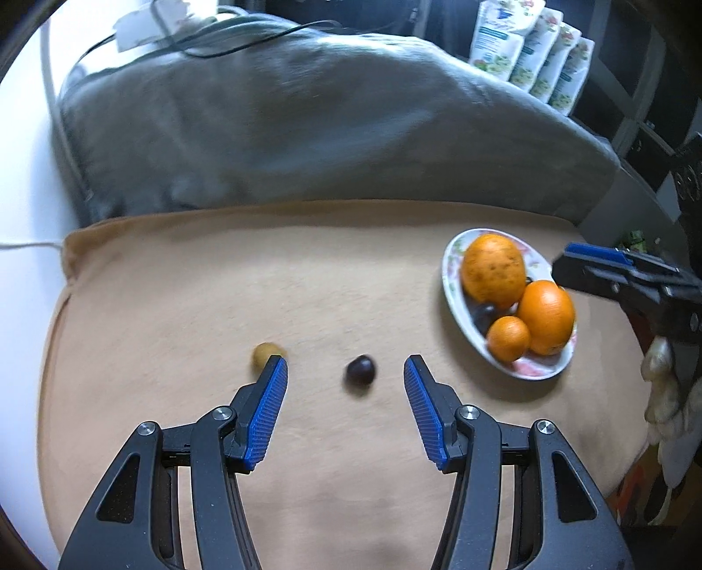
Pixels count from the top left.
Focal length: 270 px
How far from the small dark fruit at (360, 371) is the tan cushion at (176, 307)?
(A) 0.039 m
(B) 0.082 m
(C) 0.019 m
(D) 0.172 m
Answer: (D)
How far does the small dark fruit at (360, 371) lie from the point of view of this shot?
(A) 0.277 m
(B) 0.191 m
Answer: (B)
How far is the spot at pixel (462, 281) beyond the tan cushion at (176, 307) as seen from the camera?
(A) 0.033 m
(B) 0.152 m
(C) 0.016 m
(D) 0.071 m
Answer: (A)
I'd like to know which is nearer the camera: the grey blanket at (307, 132) or the spot at pixel (374, 187).
(A) the grey blanket at (307, 132)
(B) the spot at pixel (374, 187)
Answer: (A)
